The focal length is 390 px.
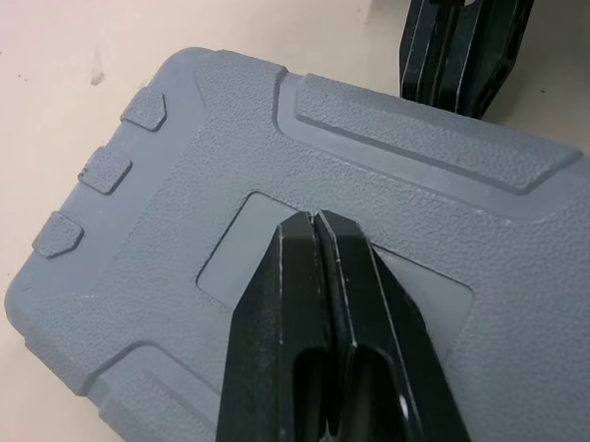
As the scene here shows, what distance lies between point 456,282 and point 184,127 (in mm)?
89

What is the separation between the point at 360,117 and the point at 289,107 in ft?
0.076

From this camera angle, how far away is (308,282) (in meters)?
0.066

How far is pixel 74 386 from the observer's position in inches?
3.84

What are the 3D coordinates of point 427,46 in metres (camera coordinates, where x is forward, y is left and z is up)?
(0.120, -0.041, 0.054)

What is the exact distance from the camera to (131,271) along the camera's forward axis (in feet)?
0.353

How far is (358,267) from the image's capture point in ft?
0.231

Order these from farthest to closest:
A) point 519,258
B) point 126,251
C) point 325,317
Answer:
1. point 126,251
2. point 519,258
3. point 325,317

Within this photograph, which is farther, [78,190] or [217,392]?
[78,190]

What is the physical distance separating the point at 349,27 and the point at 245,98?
102 mm

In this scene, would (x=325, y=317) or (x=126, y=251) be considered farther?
(x=126, y=251)

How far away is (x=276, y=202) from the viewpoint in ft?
0.352

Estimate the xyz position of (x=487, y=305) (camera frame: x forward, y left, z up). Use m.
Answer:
(0.082, -0.041, -0.018)

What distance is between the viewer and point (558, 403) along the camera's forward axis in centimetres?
7.3

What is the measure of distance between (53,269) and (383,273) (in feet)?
0.320

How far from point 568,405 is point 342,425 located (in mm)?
47

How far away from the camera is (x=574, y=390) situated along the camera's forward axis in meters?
0.073

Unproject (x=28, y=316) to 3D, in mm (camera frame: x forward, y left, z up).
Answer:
(111, 76, -27)

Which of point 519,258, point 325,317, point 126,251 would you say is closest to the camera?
point 325,317

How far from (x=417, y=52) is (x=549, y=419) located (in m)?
0.103

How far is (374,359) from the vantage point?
0.057 meters

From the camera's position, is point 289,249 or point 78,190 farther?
point 78,190

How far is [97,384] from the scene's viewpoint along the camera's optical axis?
3.82 inches
